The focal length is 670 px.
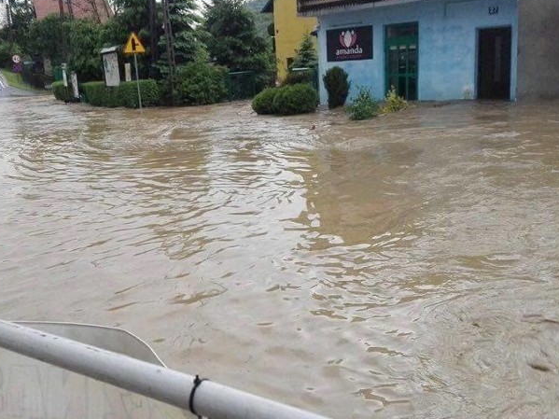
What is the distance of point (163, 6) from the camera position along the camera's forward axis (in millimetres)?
27741

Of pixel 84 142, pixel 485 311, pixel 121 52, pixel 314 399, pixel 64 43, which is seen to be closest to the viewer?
pixel 314 399

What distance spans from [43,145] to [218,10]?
18.0 meters

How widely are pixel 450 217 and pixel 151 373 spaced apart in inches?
245

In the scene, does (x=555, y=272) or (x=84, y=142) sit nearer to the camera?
(x=555, y=272)

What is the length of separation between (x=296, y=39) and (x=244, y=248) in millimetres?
29686

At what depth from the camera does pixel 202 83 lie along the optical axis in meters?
28.6

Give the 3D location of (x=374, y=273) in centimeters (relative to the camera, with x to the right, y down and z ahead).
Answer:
(80, 55, 577)

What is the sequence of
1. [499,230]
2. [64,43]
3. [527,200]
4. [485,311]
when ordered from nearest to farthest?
[485,311], [499,230], [527,200], [64,43]

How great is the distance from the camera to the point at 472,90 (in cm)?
2046

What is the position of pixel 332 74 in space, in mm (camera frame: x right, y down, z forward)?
(1733, -4432, 22171)

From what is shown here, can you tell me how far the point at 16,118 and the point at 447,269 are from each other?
2568 cm

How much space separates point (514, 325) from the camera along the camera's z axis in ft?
15.1

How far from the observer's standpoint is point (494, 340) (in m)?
4.41

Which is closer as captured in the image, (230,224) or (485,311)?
(485,311)

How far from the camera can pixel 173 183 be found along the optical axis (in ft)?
34.6

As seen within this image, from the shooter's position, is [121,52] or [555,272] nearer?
[555,272]

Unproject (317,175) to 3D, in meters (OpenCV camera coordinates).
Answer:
(0.59, -0.52, 10.44)

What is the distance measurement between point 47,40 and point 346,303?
55460mm

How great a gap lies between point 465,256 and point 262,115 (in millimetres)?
15905

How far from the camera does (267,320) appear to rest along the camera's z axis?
4.92m

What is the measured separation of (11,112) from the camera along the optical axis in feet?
103

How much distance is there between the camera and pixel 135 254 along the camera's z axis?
22.0 feet
